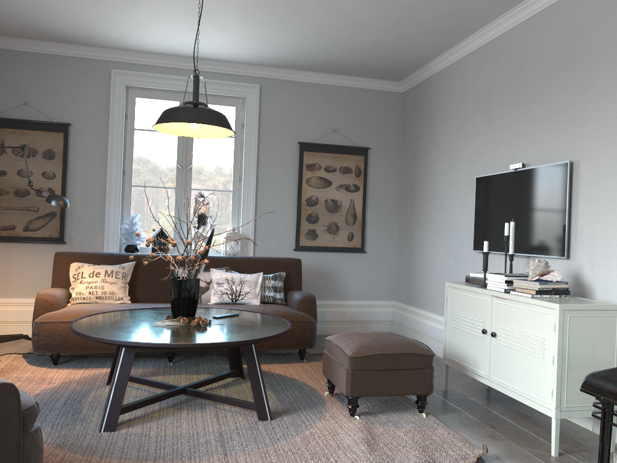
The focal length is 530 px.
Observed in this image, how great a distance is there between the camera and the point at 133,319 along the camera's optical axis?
10.8 feet

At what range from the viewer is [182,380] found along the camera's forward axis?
3694mm

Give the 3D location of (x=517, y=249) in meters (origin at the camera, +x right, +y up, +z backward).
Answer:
(1.47, -0.15, -3.77)

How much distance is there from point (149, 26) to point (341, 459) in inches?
146

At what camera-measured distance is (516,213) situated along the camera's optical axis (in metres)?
3.79

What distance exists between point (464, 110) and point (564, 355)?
2.56 meters

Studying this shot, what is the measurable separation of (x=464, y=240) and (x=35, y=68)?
4.21 metres

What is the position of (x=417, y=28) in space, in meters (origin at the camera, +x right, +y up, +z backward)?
(0.88, 1.60, -4.30)

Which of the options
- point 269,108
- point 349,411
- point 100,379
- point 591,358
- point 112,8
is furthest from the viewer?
point 269,108

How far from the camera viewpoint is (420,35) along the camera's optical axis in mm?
4446

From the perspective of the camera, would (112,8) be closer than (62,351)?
No

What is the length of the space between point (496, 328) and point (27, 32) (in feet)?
14.9

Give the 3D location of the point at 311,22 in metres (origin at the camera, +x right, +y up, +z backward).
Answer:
(0.03, 1.64, -4.24)

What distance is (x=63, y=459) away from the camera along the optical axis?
2.37m

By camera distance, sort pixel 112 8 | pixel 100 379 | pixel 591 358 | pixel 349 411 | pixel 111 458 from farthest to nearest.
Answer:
pixel 112 8, pixel 100 379, pixel 349 411, pixel 591 358, pixel 111 458

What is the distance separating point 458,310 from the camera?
3577mm

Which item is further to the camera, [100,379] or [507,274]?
[100,379]

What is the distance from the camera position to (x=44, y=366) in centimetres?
386

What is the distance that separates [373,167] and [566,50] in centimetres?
261

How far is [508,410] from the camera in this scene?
3354mm

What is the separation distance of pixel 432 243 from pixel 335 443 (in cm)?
278

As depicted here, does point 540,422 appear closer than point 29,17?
Yes

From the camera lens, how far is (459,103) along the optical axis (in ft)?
15.4
